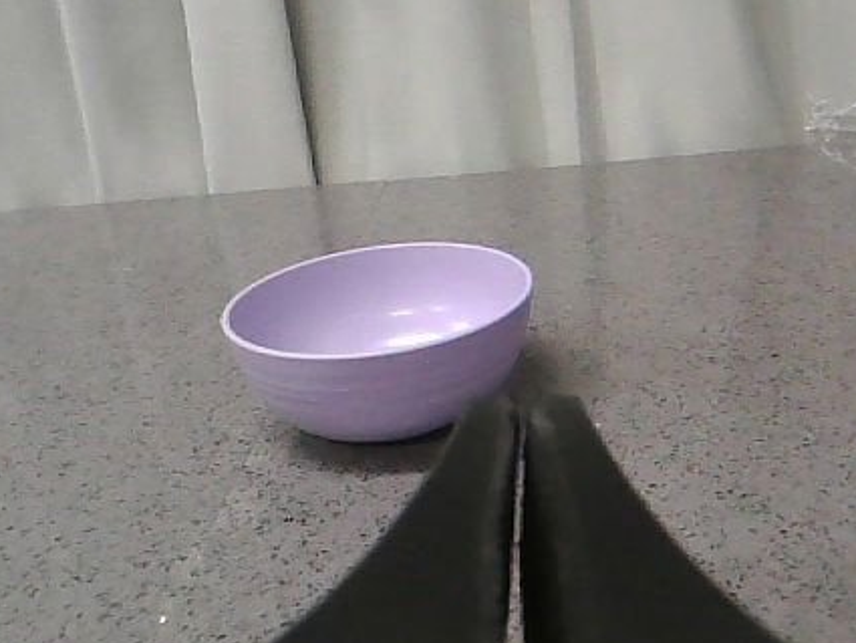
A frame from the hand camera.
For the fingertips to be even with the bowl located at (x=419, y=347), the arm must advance 22.9 centimeters.
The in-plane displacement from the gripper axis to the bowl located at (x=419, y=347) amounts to 3.6 centimeters left and 10.5 centimeters down.
